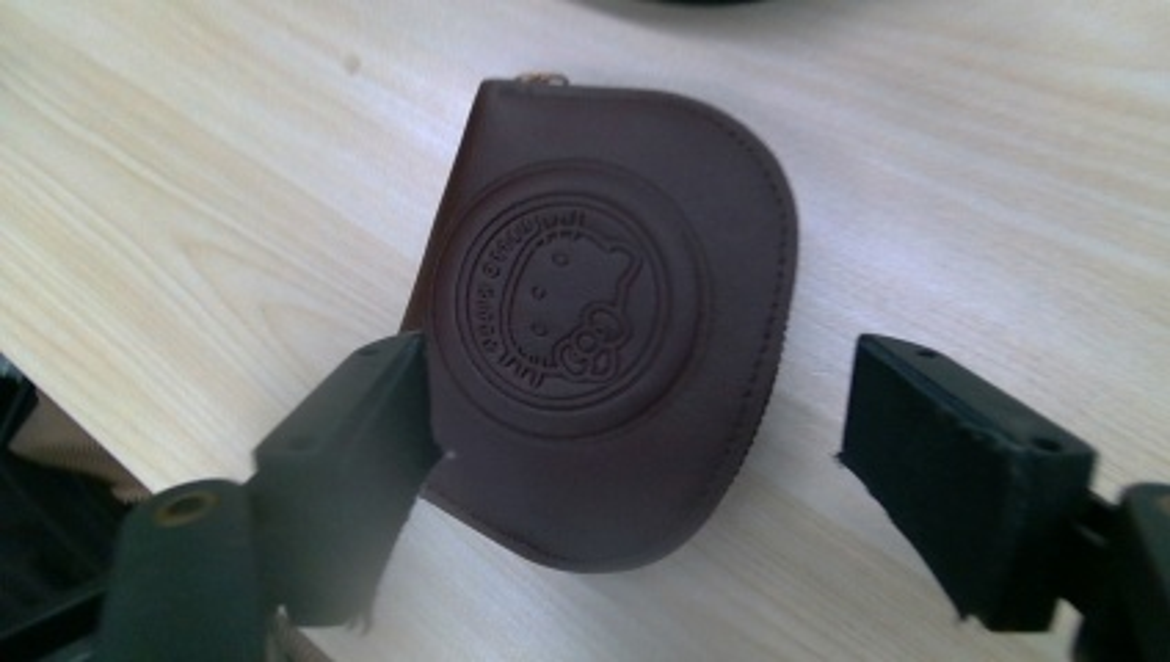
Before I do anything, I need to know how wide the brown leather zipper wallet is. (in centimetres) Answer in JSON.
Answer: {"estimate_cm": 8.3}
